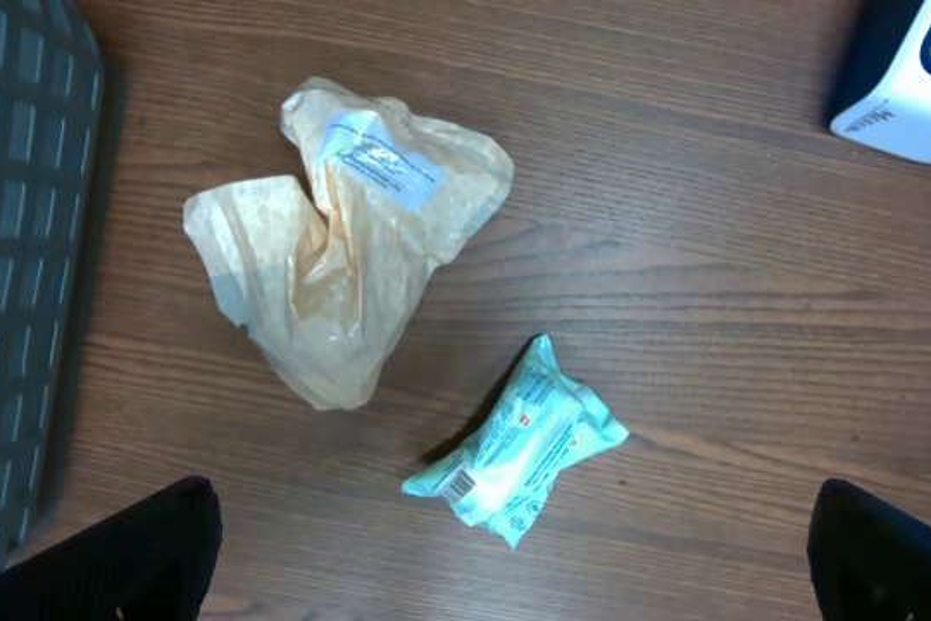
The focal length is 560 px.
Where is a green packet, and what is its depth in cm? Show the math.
Location: (552, 425)
Edge pixels: (461, 520), (582, 386)
Span in pixels = sqrt((582 - 461)**2 + (520 - 386)**2) = 181 px
Physical span ~ 11.3 cm
Distance from the camera = focal length * physical span / span in pixels = 560 * 11.3 / 181 = 35.0 cm
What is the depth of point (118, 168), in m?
0.35
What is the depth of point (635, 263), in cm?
37.6
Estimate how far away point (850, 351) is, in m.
0.39
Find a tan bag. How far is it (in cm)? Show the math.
Location: (319, 268)
Edge pixels: (252, 338), (408, 108)
Span in pixels = sqrt((408 - 252)**2 + (338 - 108)**2) = 278 px
Physical span ~ 16.1 cm
Distance from the camera = focal length * physical span / span in pixels = 560 * 16.1 / 278 = 32.4 cm
